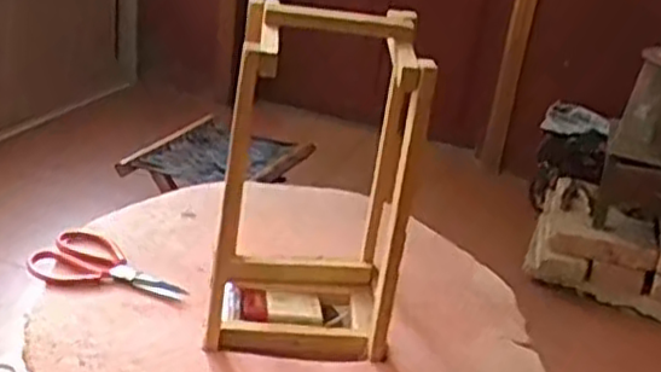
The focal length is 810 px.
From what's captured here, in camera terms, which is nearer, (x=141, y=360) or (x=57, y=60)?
(x=141, y=360)

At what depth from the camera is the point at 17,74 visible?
6.584ft

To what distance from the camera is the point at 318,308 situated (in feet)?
3.05

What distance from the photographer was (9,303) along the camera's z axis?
145.1cm

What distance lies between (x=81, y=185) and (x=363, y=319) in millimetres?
1140

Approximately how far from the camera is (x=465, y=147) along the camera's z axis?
2226mm

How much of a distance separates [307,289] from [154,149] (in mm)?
619

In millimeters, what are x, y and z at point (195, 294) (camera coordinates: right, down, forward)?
(-149, 119, 896)

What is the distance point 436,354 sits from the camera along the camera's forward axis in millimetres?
890

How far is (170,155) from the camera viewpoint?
1.47 meters

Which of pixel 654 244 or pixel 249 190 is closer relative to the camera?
pixel 249 190

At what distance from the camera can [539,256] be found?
5.855 ft

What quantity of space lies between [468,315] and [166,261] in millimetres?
361

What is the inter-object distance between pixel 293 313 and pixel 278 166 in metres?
0.62

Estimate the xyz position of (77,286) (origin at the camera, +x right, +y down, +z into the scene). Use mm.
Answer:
(-278, 111, 896)

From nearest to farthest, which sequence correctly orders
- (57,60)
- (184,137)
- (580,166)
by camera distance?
(184,137)
(580,166)
(57,60)

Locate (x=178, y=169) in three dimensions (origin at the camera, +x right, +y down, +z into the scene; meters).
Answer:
(-0.269, -0.029, 1.434)

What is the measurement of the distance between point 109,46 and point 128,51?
70mm

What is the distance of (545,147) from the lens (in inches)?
78.59

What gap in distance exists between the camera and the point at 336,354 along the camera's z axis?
2.830 ft

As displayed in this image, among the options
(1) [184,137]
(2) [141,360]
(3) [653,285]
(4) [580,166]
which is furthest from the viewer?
(4) [580,166]

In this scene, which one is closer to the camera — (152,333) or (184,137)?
(152,333)

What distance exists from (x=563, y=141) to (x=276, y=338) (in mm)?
1269
